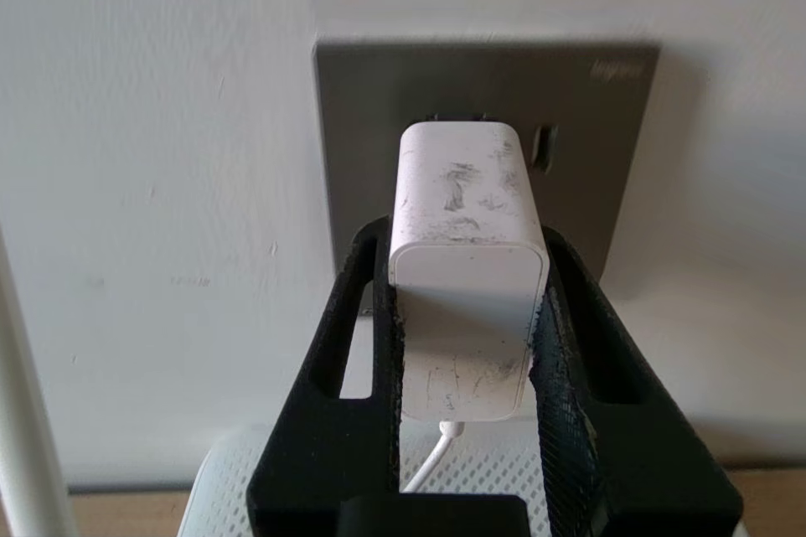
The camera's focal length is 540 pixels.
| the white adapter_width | 0.030 meters. |
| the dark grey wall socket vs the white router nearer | The dark grey wall socket. |
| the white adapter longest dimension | 0.074 meters. |
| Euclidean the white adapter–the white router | 0.165 meters. |
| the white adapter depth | 0.103 meters. |
